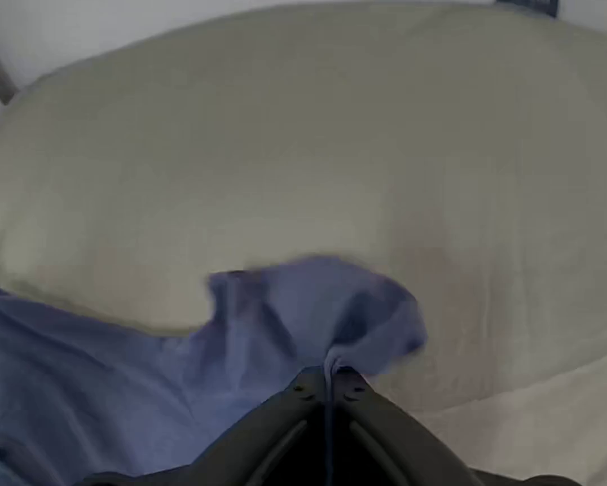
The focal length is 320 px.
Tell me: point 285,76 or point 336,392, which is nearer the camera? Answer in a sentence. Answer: Measured from the camera, the closer of point 285,76 and point 336,392 is point 336,392.
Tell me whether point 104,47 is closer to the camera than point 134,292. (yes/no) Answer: No.
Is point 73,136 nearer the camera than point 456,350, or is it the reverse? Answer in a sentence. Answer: Between point 456,350 and point 73,136, the nearer to the camera turns out to be point 456,350.
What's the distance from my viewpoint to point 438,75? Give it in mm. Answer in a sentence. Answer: Looking through the camera, point 438,75 is about 353 millimetres away.
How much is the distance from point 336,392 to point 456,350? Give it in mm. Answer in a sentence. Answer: Going straight from point 336,392 to point 456,350 covers 146 millimetres.
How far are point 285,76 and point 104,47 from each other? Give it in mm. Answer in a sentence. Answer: Measured point to point, point 285,76 and point 104,47 are 848 millimetres apart.
